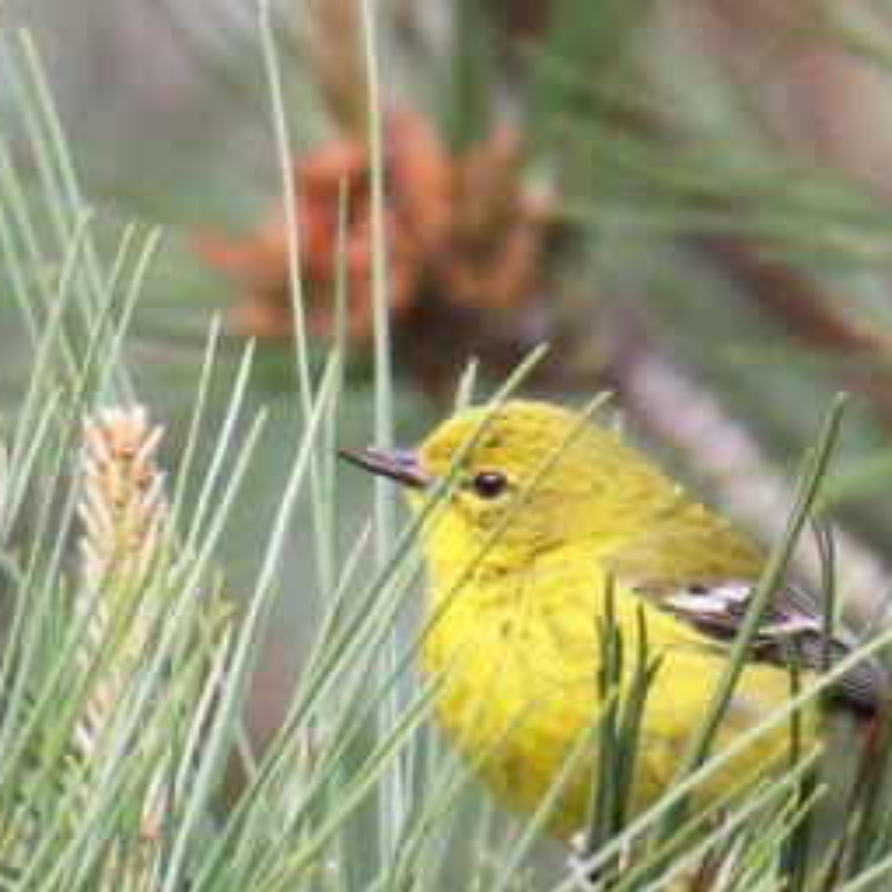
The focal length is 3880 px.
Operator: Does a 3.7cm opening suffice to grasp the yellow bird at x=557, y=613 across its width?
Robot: No
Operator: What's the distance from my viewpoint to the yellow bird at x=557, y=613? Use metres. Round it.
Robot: Its depth is about 0.64m.
